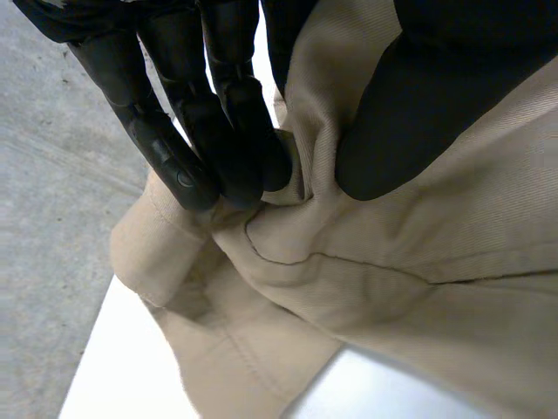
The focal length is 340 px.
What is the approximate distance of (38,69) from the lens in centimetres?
44.5

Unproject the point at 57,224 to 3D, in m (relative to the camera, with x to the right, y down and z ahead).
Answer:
(-0.287, 0.016, 0.439)

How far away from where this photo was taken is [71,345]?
1.422ft

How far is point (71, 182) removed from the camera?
45.5 centimetres

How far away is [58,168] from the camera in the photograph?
0.447m

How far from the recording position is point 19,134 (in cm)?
42.3

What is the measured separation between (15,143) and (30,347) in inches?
9.80

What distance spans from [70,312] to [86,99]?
29.2cm

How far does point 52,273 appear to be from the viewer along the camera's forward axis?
0.429 metres

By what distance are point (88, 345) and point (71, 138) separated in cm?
27.6

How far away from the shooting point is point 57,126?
45.2 centimetres

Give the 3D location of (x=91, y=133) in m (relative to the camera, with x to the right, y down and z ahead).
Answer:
(-0.265, -0.112, 0.480)

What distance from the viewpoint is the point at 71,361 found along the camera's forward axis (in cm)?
43.1

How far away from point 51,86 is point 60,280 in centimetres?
25.7

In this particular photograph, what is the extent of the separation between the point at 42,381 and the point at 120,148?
1.043 ft

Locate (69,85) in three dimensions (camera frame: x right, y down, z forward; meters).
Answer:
(-0.290, -0.174, 0.468)

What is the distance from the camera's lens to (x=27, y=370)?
1.318 ft

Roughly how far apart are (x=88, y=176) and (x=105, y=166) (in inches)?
1.09
